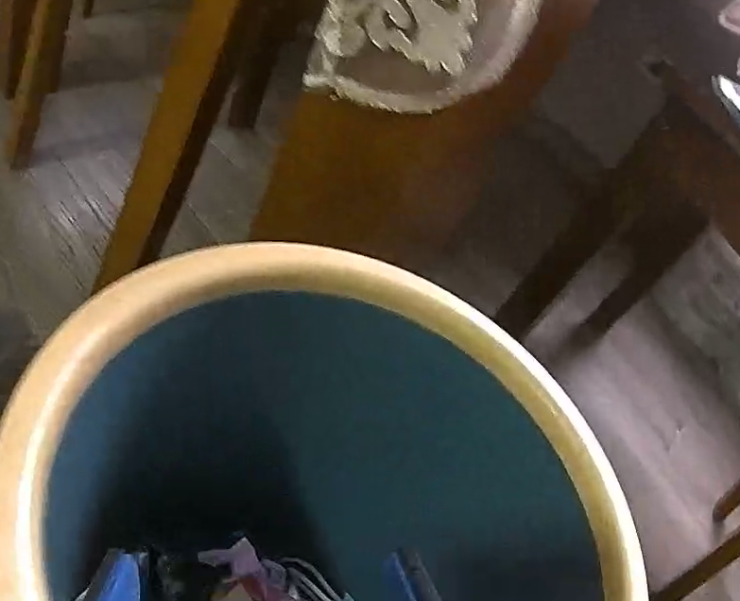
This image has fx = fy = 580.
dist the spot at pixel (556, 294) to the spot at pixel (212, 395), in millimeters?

Approx. 449 millimeters

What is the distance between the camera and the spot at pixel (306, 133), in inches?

Approx. 14.0 inches

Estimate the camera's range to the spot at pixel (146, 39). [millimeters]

Approx. 1064 millimeters

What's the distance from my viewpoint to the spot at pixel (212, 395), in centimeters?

Approx. 27.7 centimeters

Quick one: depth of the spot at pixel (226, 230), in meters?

Approx. 0.699 meters

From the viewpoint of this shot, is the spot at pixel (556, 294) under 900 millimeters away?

Yes

